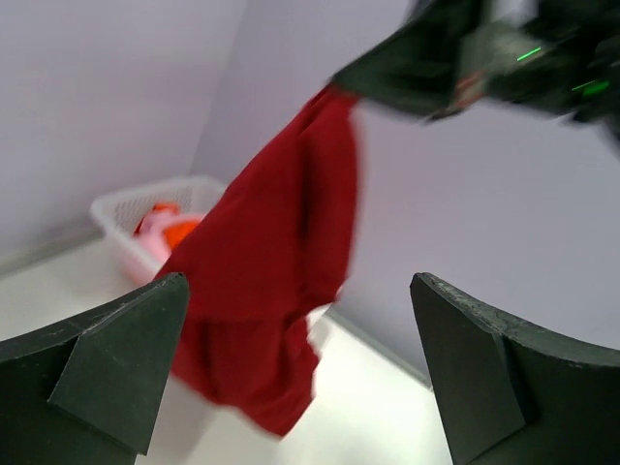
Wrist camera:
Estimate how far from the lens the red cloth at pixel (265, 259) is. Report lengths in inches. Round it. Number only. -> 11
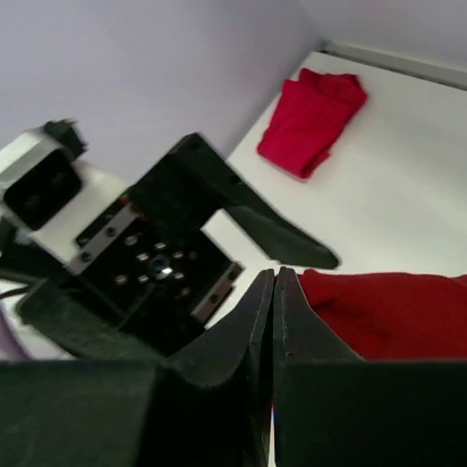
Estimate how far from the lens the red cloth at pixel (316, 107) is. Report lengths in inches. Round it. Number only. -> 30
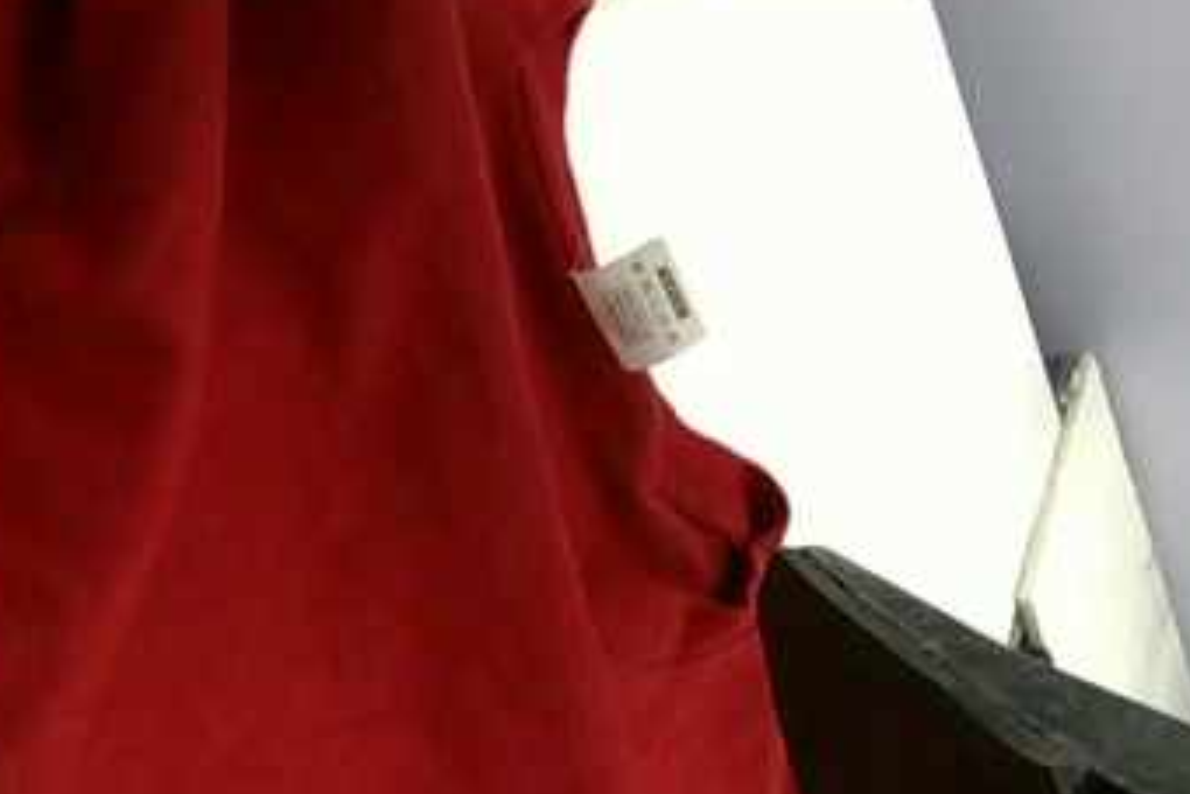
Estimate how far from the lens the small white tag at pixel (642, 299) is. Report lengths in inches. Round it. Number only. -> 12
